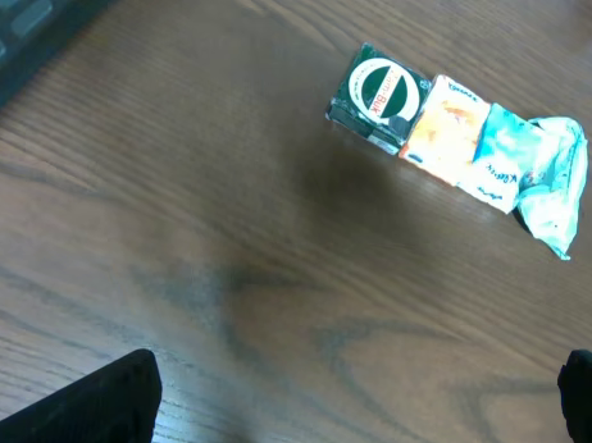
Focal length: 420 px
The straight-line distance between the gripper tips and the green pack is 242 mm.
